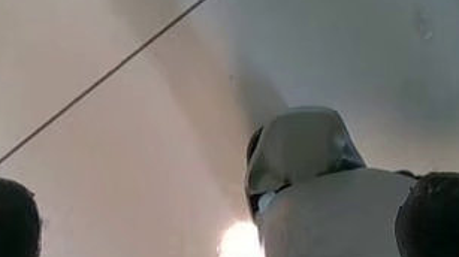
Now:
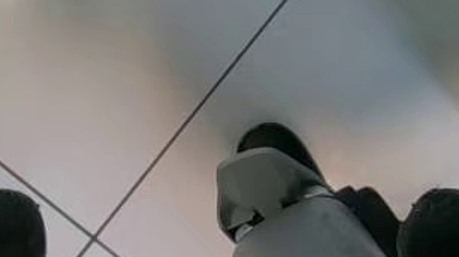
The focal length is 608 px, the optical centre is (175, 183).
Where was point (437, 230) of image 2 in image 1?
on the gripper
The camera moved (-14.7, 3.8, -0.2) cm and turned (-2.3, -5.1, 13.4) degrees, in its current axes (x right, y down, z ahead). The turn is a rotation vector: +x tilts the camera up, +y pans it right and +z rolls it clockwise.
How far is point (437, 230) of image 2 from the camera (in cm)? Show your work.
In image 1: it moves with the camera, so can't triangulate
Depth ~ 9.5 cm
